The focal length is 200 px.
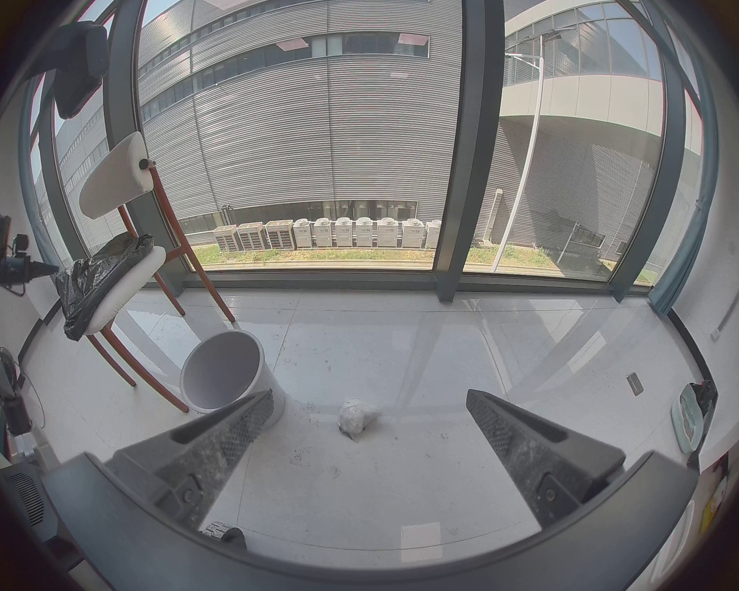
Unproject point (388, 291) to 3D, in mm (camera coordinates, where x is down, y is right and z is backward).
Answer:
(-18, 88, -970)

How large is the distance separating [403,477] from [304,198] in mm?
1014

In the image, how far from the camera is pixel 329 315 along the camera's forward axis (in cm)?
85.2

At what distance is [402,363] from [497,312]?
1.795ft

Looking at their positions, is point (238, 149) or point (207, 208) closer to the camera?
point (238, 149)

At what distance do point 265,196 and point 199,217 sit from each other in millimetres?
418

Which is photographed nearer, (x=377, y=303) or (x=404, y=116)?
(x=404, y=116)

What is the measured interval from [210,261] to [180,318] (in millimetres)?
362

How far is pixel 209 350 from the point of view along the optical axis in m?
0.459

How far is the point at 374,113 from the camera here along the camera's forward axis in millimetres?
569

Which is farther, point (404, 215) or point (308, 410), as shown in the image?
point (404, 215)

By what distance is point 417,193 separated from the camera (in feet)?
2.498

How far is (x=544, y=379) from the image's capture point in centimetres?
59.5

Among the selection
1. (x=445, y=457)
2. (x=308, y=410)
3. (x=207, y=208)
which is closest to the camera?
(x=445, y=457)

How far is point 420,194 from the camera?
0.763 meters

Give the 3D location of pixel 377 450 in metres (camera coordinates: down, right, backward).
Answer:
(0.419, 0.021, -0.475)

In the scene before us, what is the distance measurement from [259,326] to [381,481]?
28.16 inches

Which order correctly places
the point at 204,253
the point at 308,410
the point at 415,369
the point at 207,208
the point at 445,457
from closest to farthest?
the point at 445,457, the point at 308,410, the point at 415,369, the point at 207,208, the point at 204,253

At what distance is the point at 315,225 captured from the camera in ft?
2.839

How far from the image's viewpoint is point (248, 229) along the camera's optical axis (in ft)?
2.865

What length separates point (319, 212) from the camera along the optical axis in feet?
2.716

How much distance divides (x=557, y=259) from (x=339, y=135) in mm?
1278

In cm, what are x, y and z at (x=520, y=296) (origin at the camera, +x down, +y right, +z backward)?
(0.5, 81.2, -95.0)
